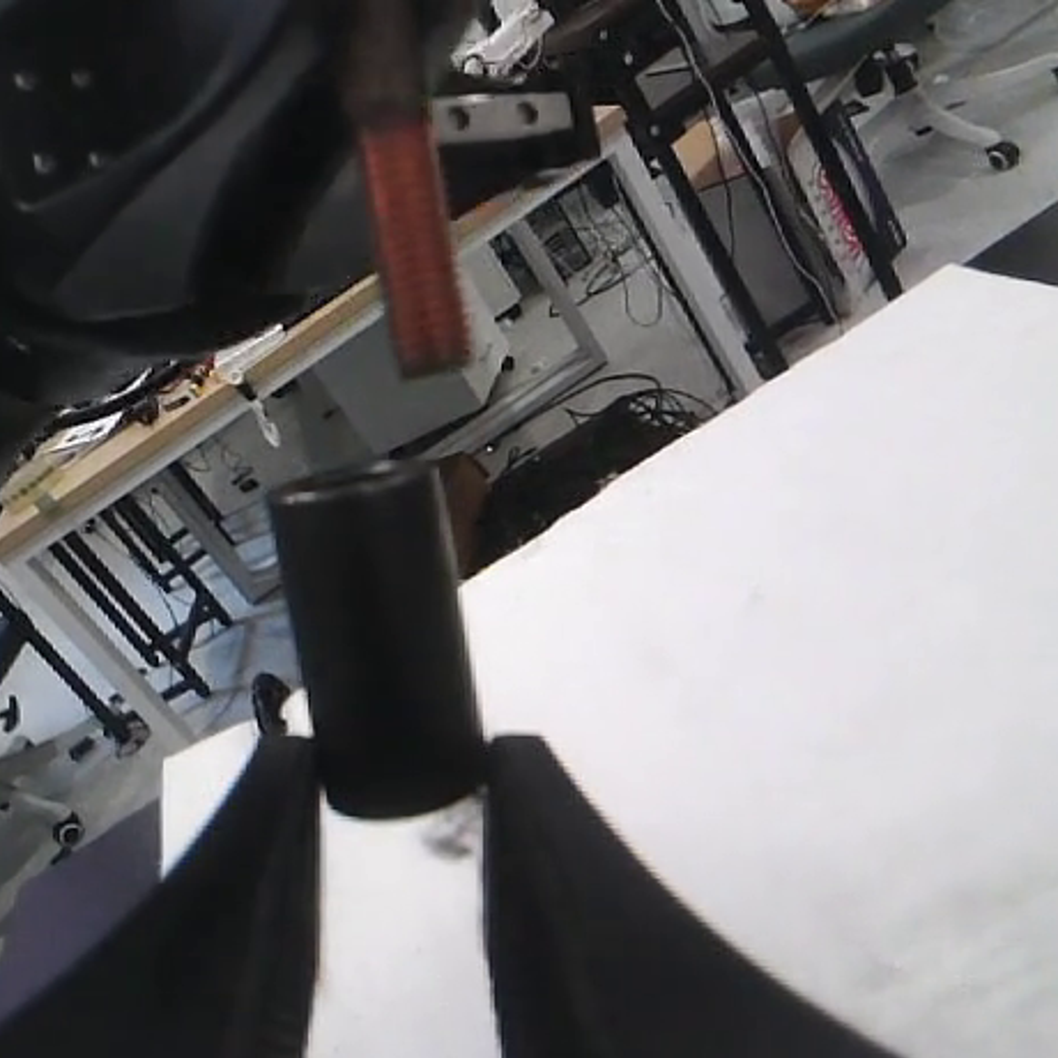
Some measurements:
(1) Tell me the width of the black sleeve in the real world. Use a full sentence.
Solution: A grasp on the black sleeve requires a jaw opening of about 0.017 m.
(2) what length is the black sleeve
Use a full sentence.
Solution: The estimated length of the black sleeve is 0.035 m.
